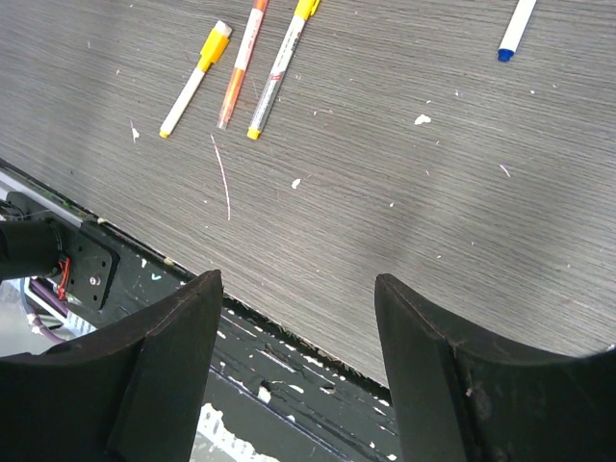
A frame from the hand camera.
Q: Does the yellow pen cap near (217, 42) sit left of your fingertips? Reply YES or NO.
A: YES
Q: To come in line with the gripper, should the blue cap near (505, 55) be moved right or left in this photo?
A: left
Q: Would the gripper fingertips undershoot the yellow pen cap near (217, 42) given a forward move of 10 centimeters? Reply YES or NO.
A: YES
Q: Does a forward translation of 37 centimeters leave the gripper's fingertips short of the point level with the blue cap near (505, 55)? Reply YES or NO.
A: NO
